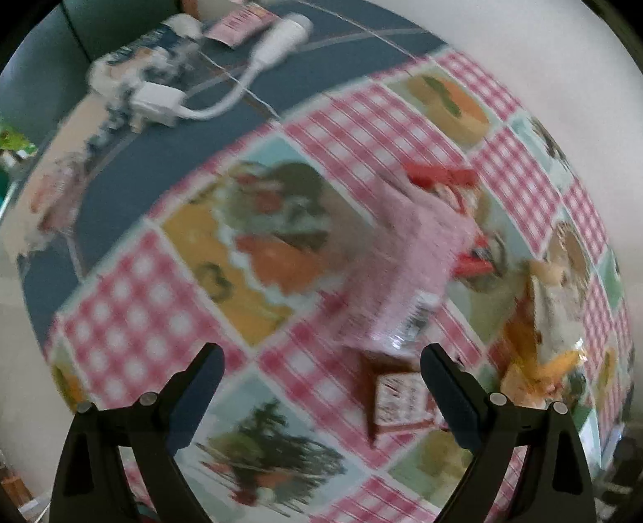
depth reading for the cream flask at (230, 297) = No cream flask in this image
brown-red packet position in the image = (400, 398)
